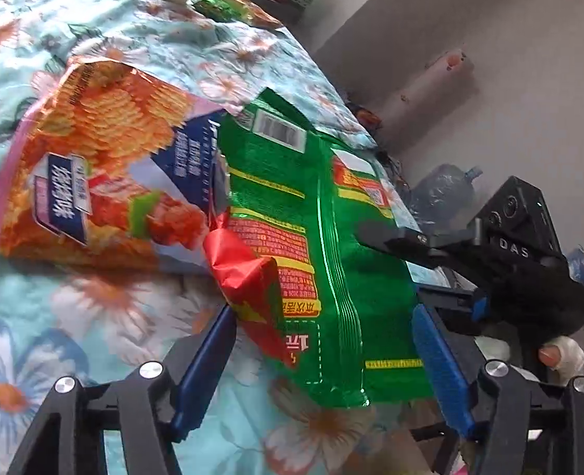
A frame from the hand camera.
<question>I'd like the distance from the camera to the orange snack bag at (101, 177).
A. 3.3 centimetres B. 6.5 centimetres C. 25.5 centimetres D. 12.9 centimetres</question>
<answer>D.</answer>
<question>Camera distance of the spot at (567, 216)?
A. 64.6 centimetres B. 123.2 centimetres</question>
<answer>B.</answer>
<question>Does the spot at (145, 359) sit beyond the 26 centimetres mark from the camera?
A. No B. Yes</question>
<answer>A.</answer>
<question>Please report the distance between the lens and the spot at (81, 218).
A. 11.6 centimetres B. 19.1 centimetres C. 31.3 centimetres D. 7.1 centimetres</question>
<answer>A.</answer>
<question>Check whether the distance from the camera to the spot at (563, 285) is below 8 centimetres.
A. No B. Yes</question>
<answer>A.</answer>
